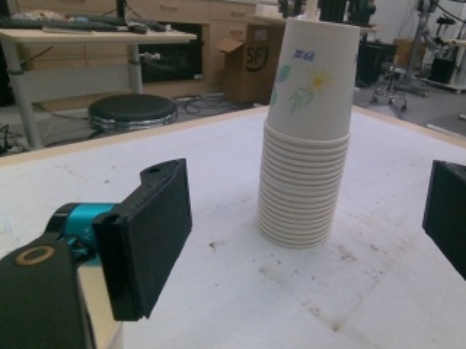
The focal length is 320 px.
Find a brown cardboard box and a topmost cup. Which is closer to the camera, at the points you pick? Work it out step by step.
Brown cardboard box: pixel (252, 54), depth ≈ 254.2 cm
Topmost cup: pixel (310, 105), depth ≈ 22.3 cm
Comparison: 22.3 < 254.2
Answer: topmost cup
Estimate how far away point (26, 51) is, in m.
1.57
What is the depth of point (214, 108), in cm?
261.2
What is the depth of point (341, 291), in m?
0.24
